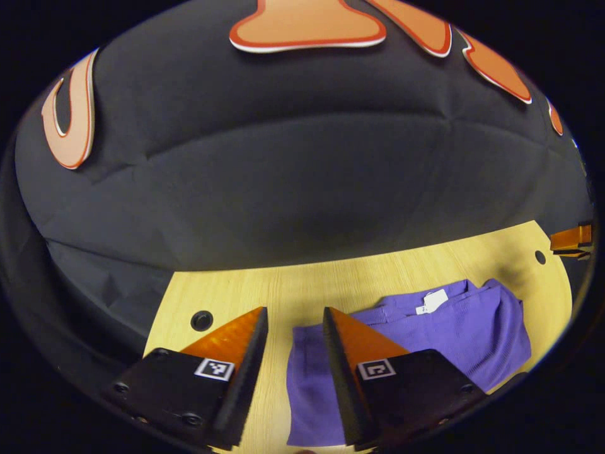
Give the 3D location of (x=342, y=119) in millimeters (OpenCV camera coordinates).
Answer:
(44, -130, 184)

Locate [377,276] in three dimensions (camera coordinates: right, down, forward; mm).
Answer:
(170, 125, 419)

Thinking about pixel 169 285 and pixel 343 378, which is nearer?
pixel 343 378

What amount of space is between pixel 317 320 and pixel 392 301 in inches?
6.06

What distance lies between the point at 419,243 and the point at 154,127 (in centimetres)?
56.6

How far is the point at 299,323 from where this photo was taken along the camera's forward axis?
357 millimetres

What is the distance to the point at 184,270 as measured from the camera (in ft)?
1.51

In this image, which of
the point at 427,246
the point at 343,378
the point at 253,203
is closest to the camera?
the point at 343,378

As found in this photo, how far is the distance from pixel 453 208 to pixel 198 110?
16.37 inches

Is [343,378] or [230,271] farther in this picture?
[230,271]

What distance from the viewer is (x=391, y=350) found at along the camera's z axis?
79mm

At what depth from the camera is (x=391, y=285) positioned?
0.40 m

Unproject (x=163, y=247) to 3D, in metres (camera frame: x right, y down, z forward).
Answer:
(-0.307, 0.050, 0.369)

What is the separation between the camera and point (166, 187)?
25.2 cm

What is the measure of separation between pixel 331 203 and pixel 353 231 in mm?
83

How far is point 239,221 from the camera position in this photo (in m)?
0.30

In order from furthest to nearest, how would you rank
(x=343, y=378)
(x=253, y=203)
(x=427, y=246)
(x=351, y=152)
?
(x=427, y=246) > (x=253, y=203) > (x=351, y=152) > (x=343, y=378)

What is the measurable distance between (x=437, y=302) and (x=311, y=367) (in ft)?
0.93

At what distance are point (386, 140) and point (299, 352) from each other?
0.39 m

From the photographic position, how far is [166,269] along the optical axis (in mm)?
464

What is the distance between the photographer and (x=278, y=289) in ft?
1.40

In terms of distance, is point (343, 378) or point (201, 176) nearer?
point (343, 378)

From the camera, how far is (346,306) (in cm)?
37.2
